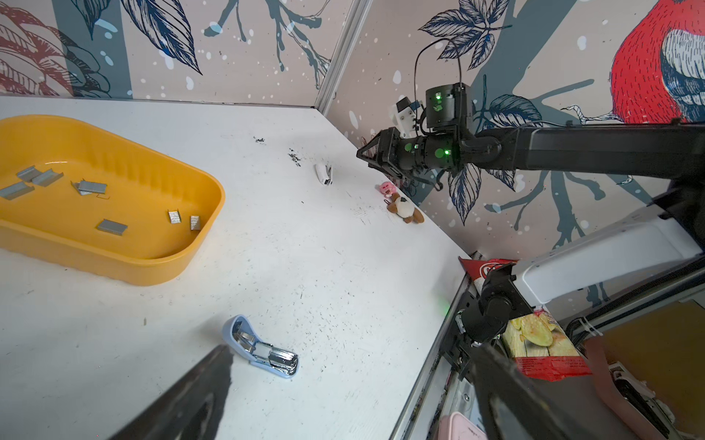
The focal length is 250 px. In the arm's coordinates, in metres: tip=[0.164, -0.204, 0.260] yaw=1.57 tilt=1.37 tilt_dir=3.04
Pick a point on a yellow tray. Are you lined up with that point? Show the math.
Yellow tray: at (158, 185)
Spot straight below the gripper: below the picture
Error right in the picture: about -0.211 m
Error up in the picture: about 0.280 m
Picture right, in the arm's axes = (cos(yaw), sin(yaw)) = (cos(1.57), sin(1.57)) = (0.001, 1.000)
Picture up, in the arm's axes = (-sin(yaw), cos(yaw)) = (-1.000, 0.001)
Move = error right * picture right + error up * picture up = -0.211 * (0.001, 1.000) + 0.280 * (-1.000, 0.001) = (-0.280, -0.211) m
Goal = tip + move = (0.164, -0.204) + (-0.280, -0.211) = (-0.116, -0.415) m
Length of the move = sqrt((-0.280)^2 + (-0.211)^2) = 0.351 m
Lined up (within 0.02 m)? 0.351 >= 0.02, so no
